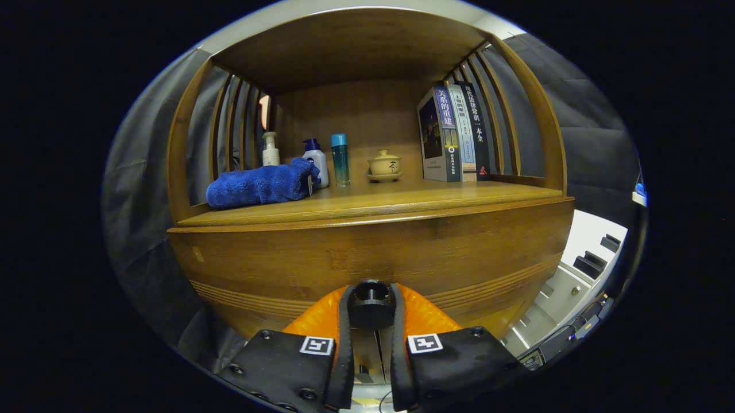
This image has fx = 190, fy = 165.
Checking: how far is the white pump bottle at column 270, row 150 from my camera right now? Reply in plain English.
Relative to the camera, the white pump bottle at column 270, row 150 sits at a depth of 40.2cm.
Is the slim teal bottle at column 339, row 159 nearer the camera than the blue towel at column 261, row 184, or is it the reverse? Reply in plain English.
The slim teal bottle at column 339, row 159 and the blue towel at column 261, row 184 differ in depth, and the closer of them is the blue towel.
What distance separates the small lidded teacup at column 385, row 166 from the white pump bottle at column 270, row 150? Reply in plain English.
The segment joining the small lidded teacup at column 385, row 166 and the white pump bottle at column 270, row 150 has a length of 29.3cm.
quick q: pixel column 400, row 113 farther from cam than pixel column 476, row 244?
yep
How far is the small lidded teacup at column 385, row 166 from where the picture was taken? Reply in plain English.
Looking through the camera, the small lidded teacup at column 385, row 166 is about 42.0cm away.
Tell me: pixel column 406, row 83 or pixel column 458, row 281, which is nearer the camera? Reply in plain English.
Out of pixel column 406, row 83 and pixel column 458, row 281, closest to the camera is pixel column 458, row 281.
